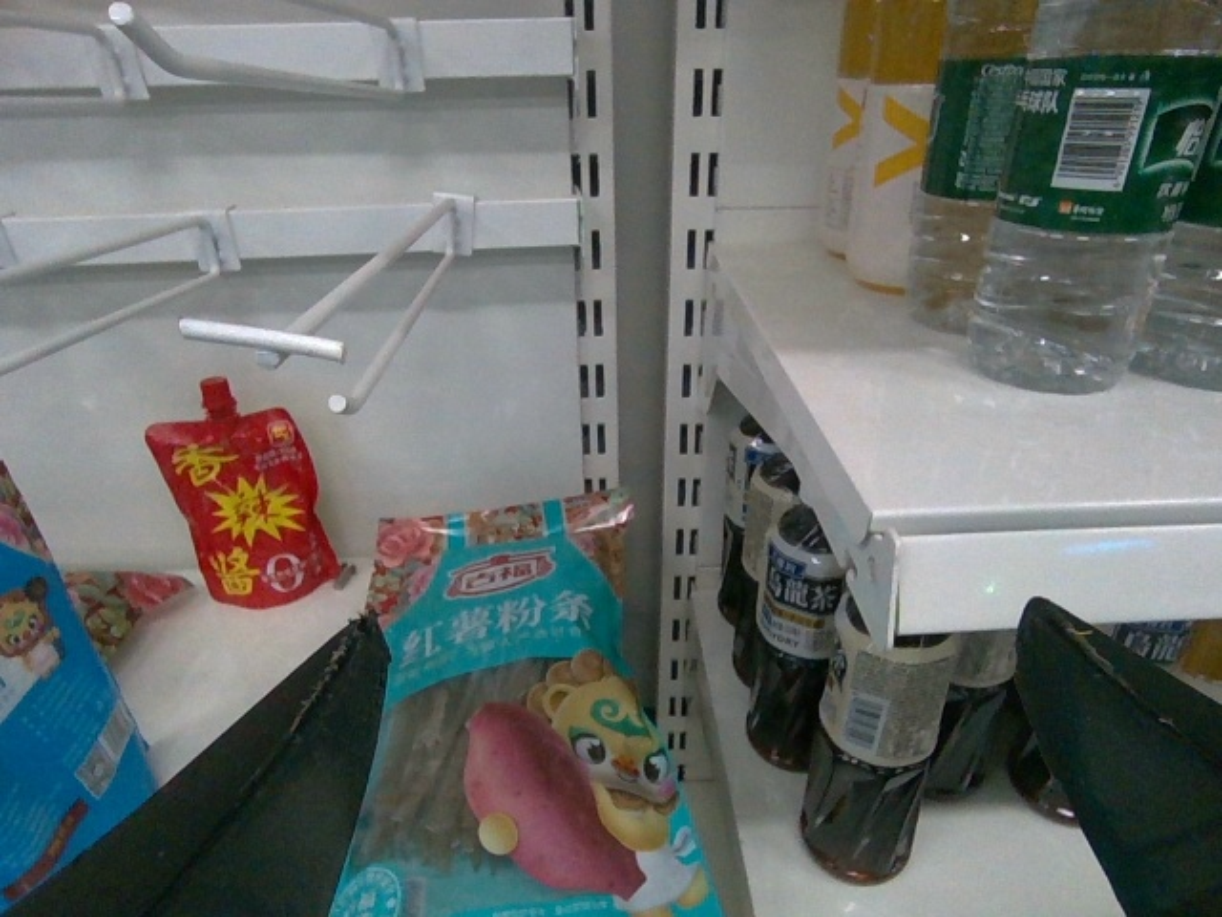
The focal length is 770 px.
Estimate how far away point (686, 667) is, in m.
0.698
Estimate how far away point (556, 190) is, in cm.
50.2
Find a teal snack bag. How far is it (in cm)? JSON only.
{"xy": [526, 747], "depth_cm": 39.2}
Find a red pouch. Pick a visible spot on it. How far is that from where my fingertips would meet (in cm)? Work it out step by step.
Where the fingertips would meet: at (697, 652), depth ≈ 10.0 cm
Red pouch: at (251, 505), depth ≈ 53.9 cm
Forward = object depth − fingertip depth = 53.9 − 10.0 = 43.9 cm
Right of the fingertips ≈ -27.6 cm
Down from the fingertips ≈ -0.4 cm
Distance = √(forward² + right² + down²) = √(43.9² + (-27.6)² + (-0.4)²) = 51.9 cm
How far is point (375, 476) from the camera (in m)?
0.592
